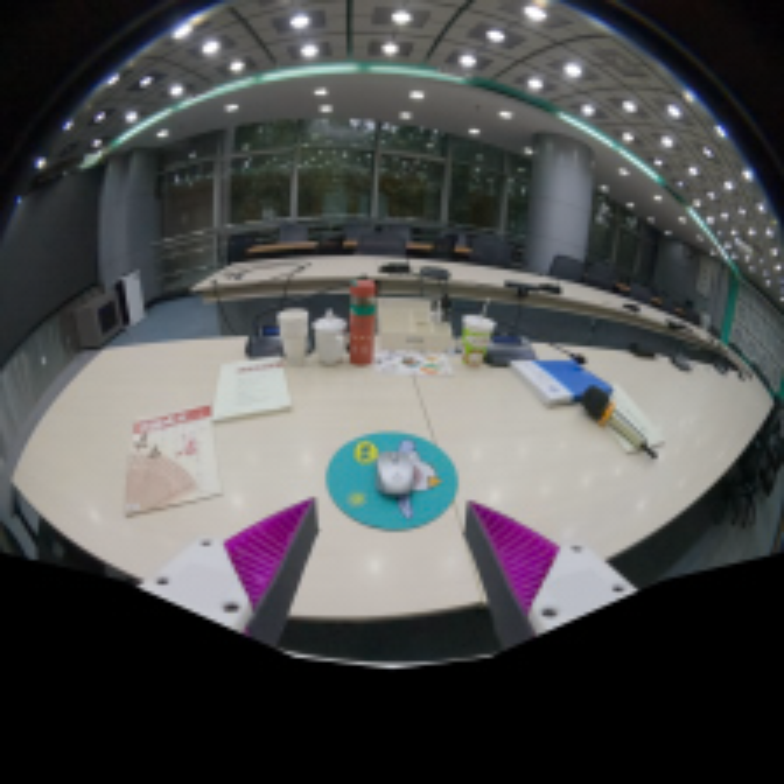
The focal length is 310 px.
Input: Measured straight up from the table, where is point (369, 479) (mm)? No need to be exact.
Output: 0
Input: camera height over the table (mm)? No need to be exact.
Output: 394
